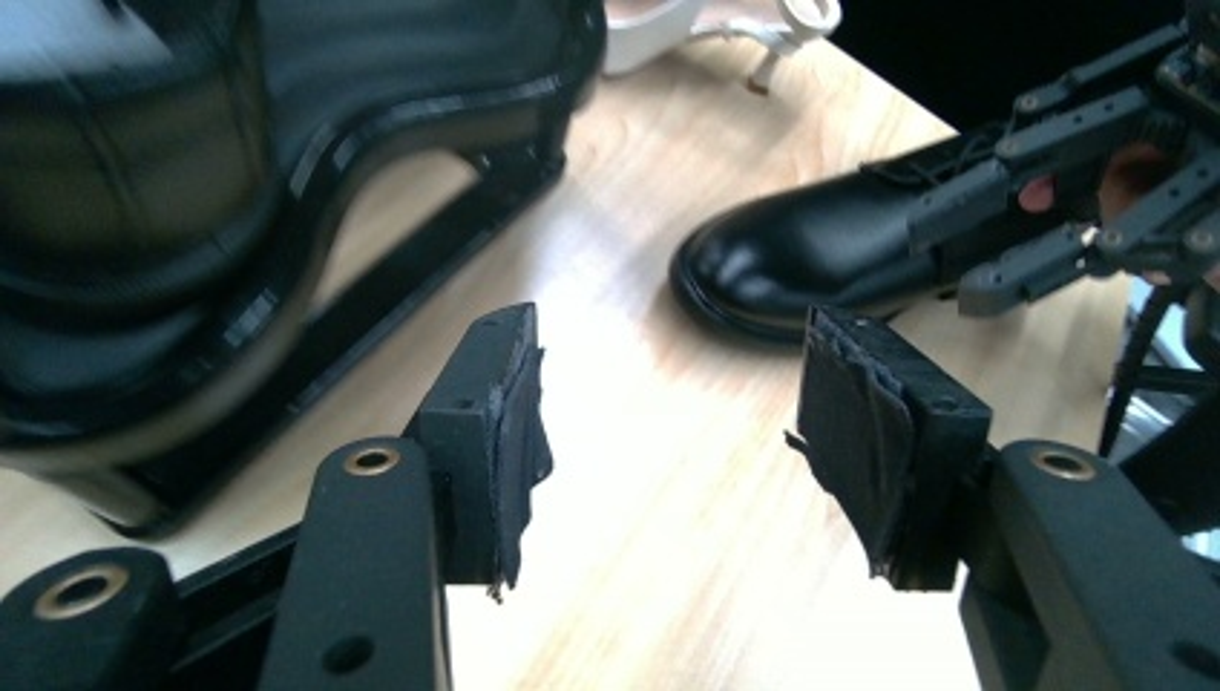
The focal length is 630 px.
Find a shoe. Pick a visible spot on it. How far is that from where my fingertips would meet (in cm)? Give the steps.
Where the fingertips would meet: at (666, 356), depth ≈ 11.2 cm
Shoe: at (798, 251), depth ≈ 31.0 cm
Ahead = object depth - fingertip depth = 31.0 - 11.2 = 19.8 cm
Right of the fingertips ≈ 8.3 cm
Down from the fingertips ≈ -4.9 cm
Distance = √(ahead² + right² + down²) = √(19.8² + 8.3² + (-4.9)²) = 22.0 cm
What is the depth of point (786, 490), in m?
0.31
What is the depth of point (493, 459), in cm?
7.8
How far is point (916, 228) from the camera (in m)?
0.24
